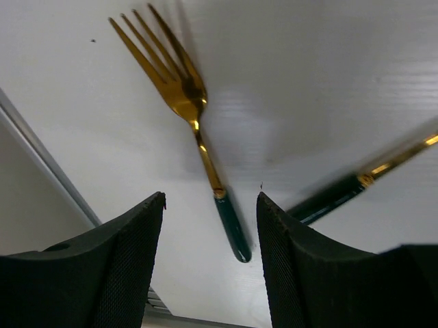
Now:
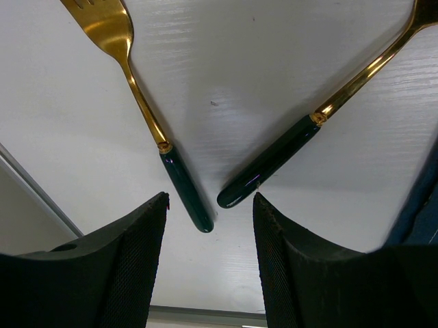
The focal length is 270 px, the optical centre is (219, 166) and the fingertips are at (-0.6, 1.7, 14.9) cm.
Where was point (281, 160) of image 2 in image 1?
[325, 210]
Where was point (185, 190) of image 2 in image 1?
[232, 229]
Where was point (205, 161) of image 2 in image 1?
[253, 205]
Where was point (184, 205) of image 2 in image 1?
[228, 239]
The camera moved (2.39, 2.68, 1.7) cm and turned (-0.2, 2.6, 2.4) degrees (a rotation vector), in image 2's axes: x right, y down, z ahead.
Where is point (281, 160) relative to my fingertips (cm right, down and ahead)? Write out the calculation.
Match in image 1: (325, 210)
Lens distortion: small
Without the rotation = (325, 210) rotated by (0.2, -2.6, -2.4) degrees = (313, 204)
Shift in y = 204 - 160 = 44 px
Pixels from centre = 204 - 166 = 38 px
Depth = (focal length * move down - pixels from centre * move ahead) / shift = (270 * 2.68 - 38 * 1.7) / 44 = (723.6 - 64.6) / 44 = 659 / 44 = 15.0 cm
Right of the camera = (x - centre x) * depth / focal length = (281 - 219) * 15.0 / 270 = 3.4 cm
Down from the camera = (y - centre y) * depth / focal length = (160 - 166) * 15.0 / 270 = -0.3 cm
Offset = (right, down, depth) - fingertips = (3.4, -0.3, 15.0) - (-0.6, 1.7, 14.9) = (4.0, -2.0, 0.1) cm
Is that point where the fingertips would close? no
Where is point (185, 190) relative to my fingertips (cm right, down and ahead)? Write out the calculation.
Match in image 1: (232, 229)
Lens distortion: small
Without the rotation = (232, 229) rotated by (0.2, -2.6, -2.4) degrees = (222, 228)
Shift in y = 228 - 190 = 38 px
Pixels from centre = 228 - 166 = 62 px
Depth = (focal length * move down - pixels from centre * move ahead) / shift = (270 * 2.68 - 62 * 1.7) / 38 = (723.6 - 105.4) / 38 = 618.2 / 38 = 16.3 cm
Right of the camera = (x - centre x) * depth / focal length = (185 - 219) * 16.3 / 270 = -2.1 cm
Down from the camera = (y - centre y) * depth / focal length = (190 - 166) * 16.3 / 270 = 1.4 cm
Offset = (right, down, depth) - fingertips = (-2.1, 1.4, 16.3) - (-0.6, 1.7, 14.9) = (-1.5, -0.3, 1.4) cm
Is that point where the fingertips would close? maybe
